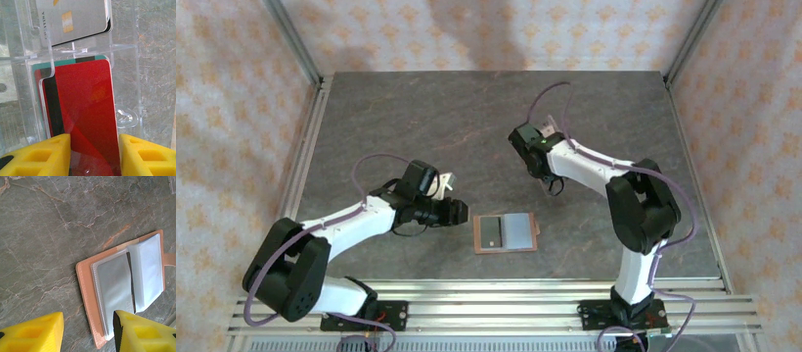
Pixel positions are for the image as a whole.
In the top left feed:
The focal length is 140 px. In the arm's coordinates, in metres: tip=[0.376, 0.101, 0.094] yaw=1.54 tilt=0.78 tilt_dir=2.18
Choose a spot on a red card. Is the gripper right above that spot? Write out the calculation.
Red card: pixel (84, 106)
Spot straight below the gripper: (95, 140)
Offset right in the picture ≈ -0.010 m
Offset up in the picture ≈ 0.024 m
Picture right, in the arm's axes = (cos(yaw), sin(yaw)) = (cos(1.54), sin(1.54)) = (0.031, 1.000)
Picture up, in the arm's axes = (-sin(yaw), cos(yaw)) = (-1.000, 0.031)
Move = offset right * picture right + offset up * picture up = -0.010 * (0.031, 1.000) + 0.024 * (-1.000, 0.031) = (-0.024, -0.009) m
Target = tip + move = (0.376, 0.101) + (-0.024, -0.009) = (0.352, 0.092) m
Length of the move = sqrt((-0.024)^2 + (-0.009)^2) = 0.026 m
Lined up (within 0.02 m)? 0.026 >= 0.02, so no
